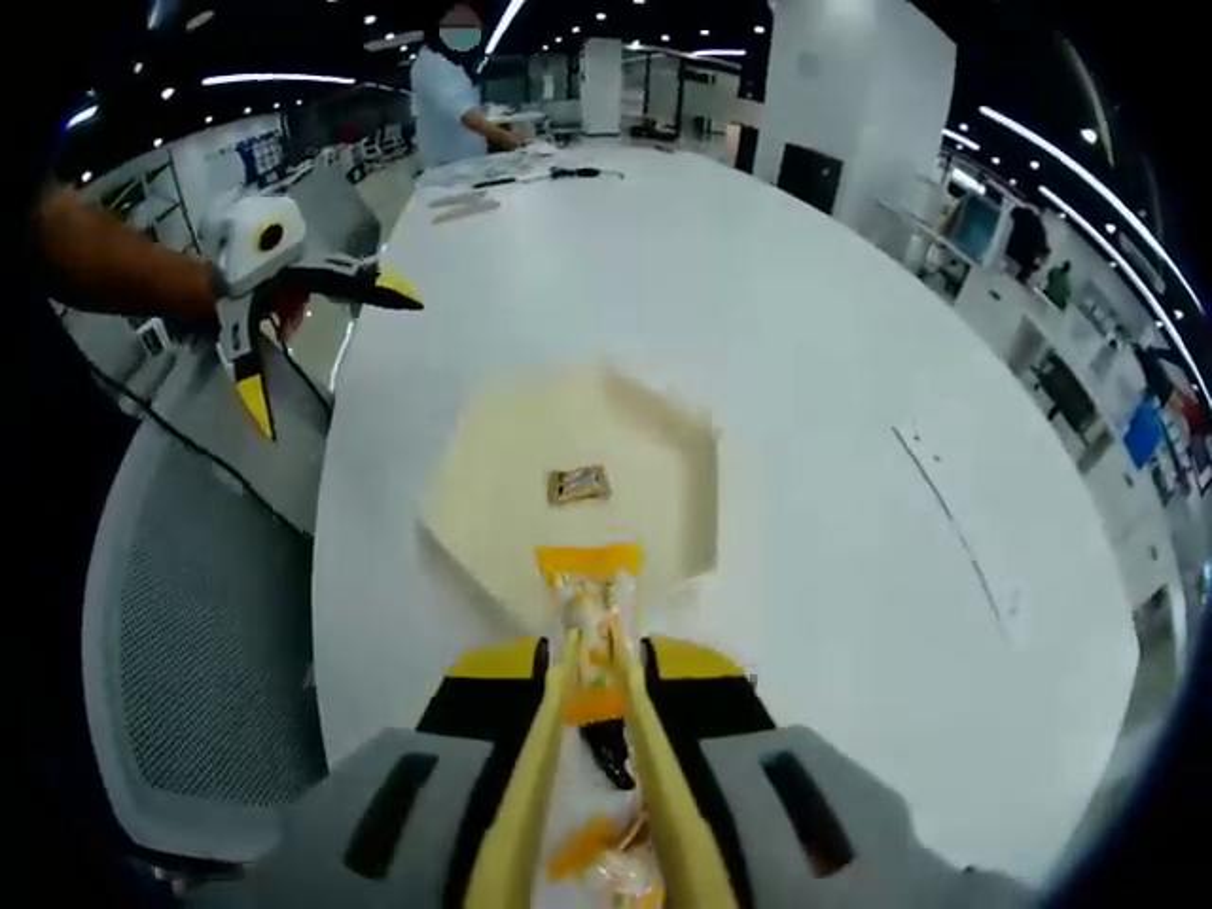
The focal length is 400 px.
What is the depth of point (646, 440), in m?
0.323
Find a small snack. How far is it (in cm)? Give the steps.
Position in the image: (582, 483)
Edge pixels: (548, 489), (607, 481)
Size in pixels = √((607 - 548)² + (489 - 481)²) = 60 px
Physical size ≈ 4.3 cm
Depth = focal length · physical size / size in pixels = 400 · 4.3 / 60 = 28.7 cm
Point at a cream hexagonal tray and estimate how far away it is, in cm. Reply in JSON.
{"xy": [536, 425], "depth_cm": 33.1}
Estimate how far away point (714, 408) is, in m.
0.358
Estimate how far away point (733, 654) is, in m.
0.229
